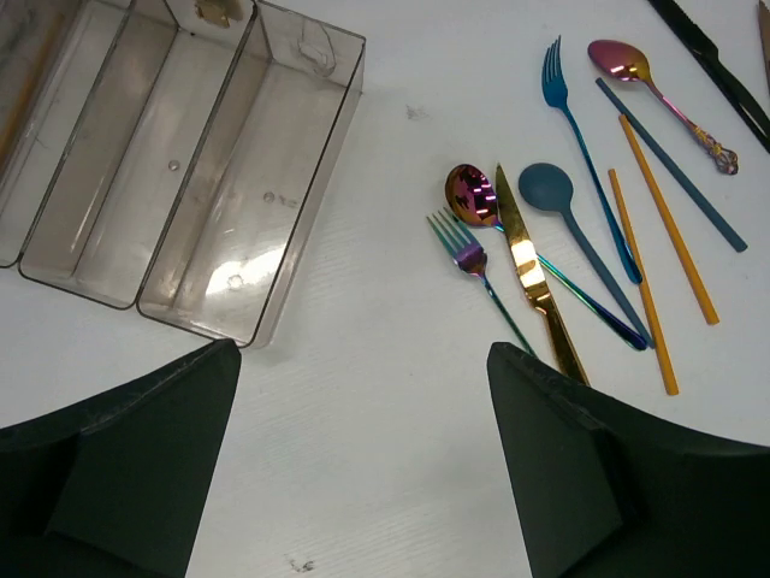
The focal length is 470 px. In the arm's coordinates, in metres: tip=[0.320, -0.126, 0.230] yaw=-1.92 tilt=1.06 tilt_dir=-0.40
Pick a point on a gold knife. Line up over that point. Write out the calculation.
Gold knife: at (529, 271)
Spot straight below the gripper: (349, 366)
Offset right in the image ≈ 0.139 m
Offset up in the image ≈ 0.073 m
Image right, in the arm's axes = (cos(yaw), sin(yaw)) = (cos(-1.92), sin(-1.92)) = (-0.342, -0.940)
Image up, in the arm's axes = (-sin(yaw), cos(yaw)) = (0.940, -0.342)
Move = offset right · image right + offset up · image up = 0.139 · (-0.342, -0.940) + 0.073 · (0.940, -0.342) = (0.021, -0.156) m
New position = tip + move = (0.320, -0.126) + (0.021, -0.156) = (0.341, -0.282) m
Distance to move = √(0.021² + (-0.156)²) = 0.157 m
Lined up to begin with (within 0.02 m)? 0.157 ≥ 0.02, so no
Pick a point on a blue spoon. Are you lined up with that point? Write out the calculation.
Blue spoon: at (554, 190)
Spot straight below the gripper: (349, 366)
Offset right in the image ≈ 0.158 m
Offset up in the image ≈ 0.136 m
Image right, in the arm's axes = (cos(yaw), sin(yaw)) = (cos(-1.92), sin(-1.92)) = (-0.342, -0.940)
Image up, in the arm's axes = (-sin(yaw), cos(yaw)) = (0.940, -0.342)
Move = offset right · image right + offset up · image up = 0.158 · (-0.342, -0.940) + 0.136 · (0.940, -0.342) = (0.074, -0.195) m
New position = tip + move = (0.320, -0.126) + (0.074, -0.195) = (0.394, -0.321) m
Distance to move = √(0.074² + (-0.195)²) = 0.209 m
Lined up (within 0.02 m)? 0.209 ≥ 0.02, so no
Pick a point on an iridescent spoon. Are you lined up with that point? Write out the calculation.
Iridescent spoon: at (473, 195)
Spot straight below the gripper: (349, 366)
Offset right in the image ≈ 0.090 m
Offset up in the image ≈ 0.125 m
Image right, in the arm's axes = (cos(yaw), sin(yaw)) = (cos(-1.92), sin(-1.92)) = (-0.342, -0.940)
Image up, in the arm's axes = (-sin(yaw), cos(yaw)) = (0.940, -0.342)
Move = offset right · image right + offset up · image up = 0.090 · (-0.342, -0.940) + 0.125 · (0.940, -0.342) = (0.087, -0.127) m
New position = tip + move = (0.320, -0.126) + (0.087, -0.127) = (0.407, -0.253) m
Distance to move = √(0.087² + (-0.127)²) = 0.154 m
Lined up (within 0.02 m)? 0.154 ≥ 0.02, so no
